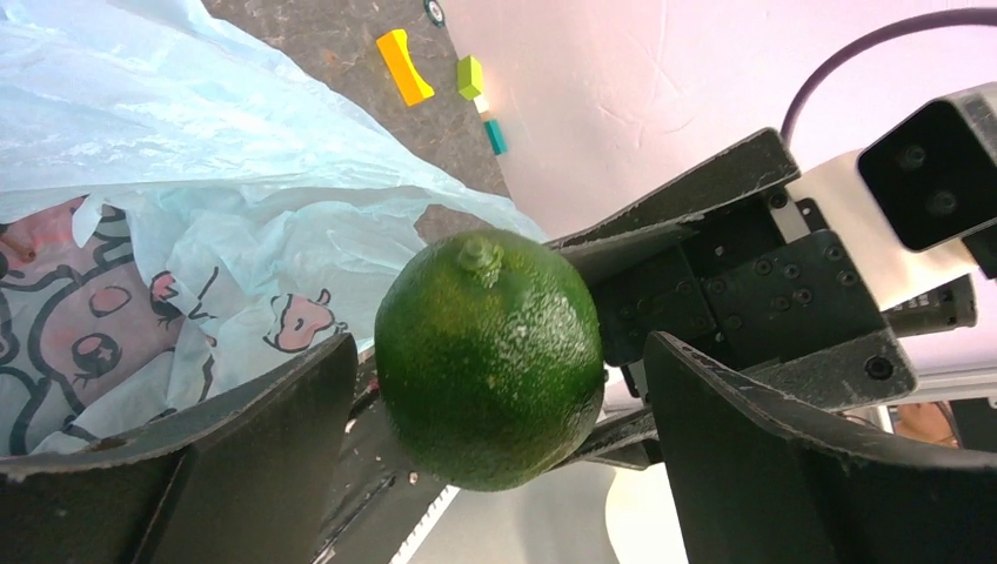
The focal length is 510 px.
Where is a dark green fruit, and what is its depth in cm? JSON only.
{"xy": [486, 323], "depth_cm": 10.9}
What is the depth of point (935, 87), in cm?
54.2
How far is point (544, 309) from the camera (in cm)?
11.4
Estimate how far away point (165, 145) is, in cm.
16.3
